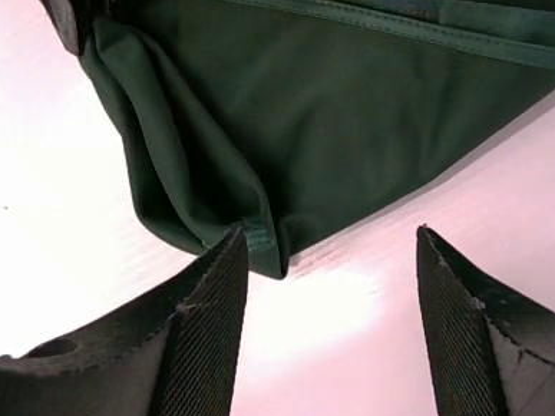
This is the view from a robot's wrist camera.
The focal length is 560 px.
**Question:** Give the depth of the napkin seen at (264, 248) relative to the camera.
1) 11 centimetres
2) 23 centimetres
**Answer:** 2) 23 centimetres

**Question:** Operator question: is the napkin seen at (264, 248) to the gripper's left in this view?
1) No
2) Yes
**Answer:** 2) Yes

